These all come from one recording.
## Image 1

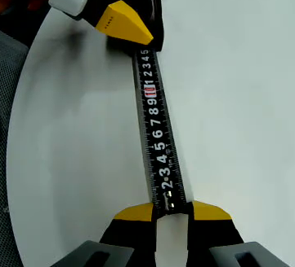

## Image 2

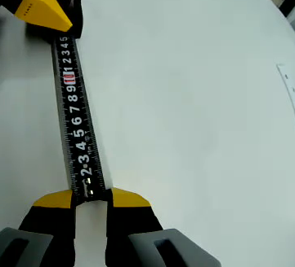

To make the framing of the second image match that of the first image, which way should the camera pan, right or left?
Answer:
Left.
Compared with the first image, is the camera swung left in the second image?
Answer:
No.
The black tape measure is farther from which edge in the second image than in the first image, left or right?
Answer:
Right.
